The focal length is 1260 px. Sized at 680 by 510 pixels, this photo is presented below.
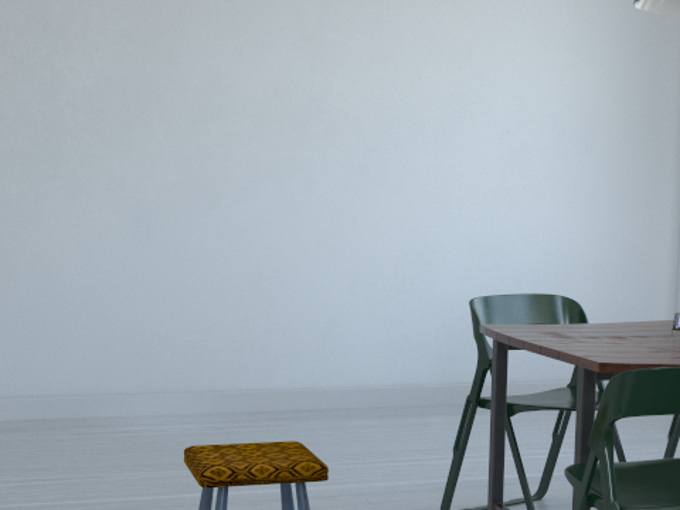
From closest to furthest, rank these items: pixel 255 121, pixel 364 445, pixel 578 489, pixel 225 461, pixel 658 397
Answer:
pixel 658 397 < pixel 578 489 < pixel 225 461 < pixel 364 445 < pixel 255 121

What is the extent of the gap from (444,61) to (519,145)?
75cm

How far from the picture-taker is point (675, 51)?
868 cm

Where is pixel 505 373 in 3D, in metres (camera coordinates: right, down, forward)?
(0.63, 0.45, 4.79)

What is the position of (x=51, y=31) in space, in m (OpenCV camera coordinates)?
(-1.65, -1.28, 7.66)

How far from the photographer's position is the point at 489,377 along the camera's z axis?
8.49m

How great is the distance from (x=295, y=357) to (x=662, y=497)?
15.3 feet

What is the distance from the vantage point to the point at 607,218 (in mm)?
8637

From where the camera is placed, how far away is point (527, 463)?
6.59 m

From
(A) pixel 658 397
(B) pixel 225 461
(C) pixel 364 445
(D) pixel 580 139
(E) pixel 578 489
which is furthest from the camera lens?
(D) pixel 580 139

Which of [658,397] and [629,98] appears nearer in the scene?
[658,397]

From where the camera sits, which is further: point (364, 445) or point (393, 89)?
point (393, 89)

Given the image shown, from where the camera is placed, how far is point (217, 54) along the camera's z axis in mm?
7906

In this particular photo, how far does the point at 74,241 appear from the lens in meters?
7.76

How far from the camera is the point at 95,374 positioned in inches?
308

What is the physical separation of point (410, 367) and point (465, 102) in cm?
178

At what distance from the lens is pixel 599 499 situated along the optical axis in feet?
11.8

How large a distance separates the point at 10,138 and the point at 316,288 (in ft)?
6.64

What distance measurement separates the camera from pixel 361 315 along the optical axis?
8.23m

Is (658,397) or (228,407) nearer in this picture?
(658,397)

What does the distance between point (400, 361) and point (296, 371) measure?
2.30ft

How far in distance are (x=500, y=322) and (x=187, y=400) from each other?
9.93 ft

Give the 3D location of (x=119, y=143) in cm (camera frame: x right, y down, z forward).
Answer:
(-130, -65, 779)
